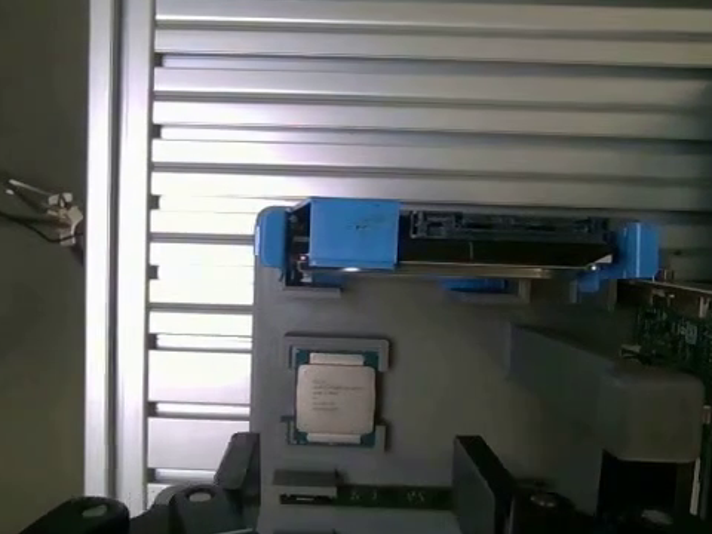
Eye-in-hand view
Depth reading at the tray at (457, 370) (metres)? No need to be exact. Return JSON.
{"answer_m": 0.33}

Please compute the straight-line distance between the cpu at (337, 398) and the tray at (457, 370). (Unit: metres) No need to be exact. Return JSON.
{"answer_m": 0.07}

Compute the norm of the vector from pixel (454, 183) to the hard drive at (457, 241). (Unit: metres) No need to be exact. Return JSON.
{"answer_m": 0.16}

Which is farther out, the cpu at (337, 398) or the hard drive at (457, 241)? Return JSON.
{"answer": "cpu"}

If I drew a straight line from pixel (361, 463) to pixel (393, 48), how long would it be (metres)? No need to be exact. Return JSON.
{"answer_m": 0.23}

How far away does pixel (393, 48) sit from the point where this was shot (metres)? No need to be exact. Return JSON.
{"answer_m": 0.33}

